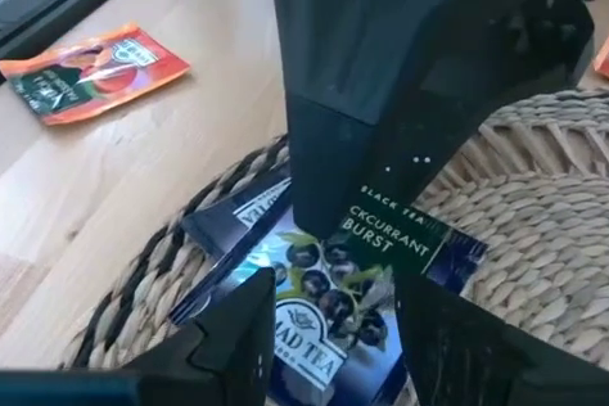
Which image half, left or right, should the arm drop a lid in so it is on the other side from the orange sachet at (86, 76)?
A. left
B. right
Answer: B.
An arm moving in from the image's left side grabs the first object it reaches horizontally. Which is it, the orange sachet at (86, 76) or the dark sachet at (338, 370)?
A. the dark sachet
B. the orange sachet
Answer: B.
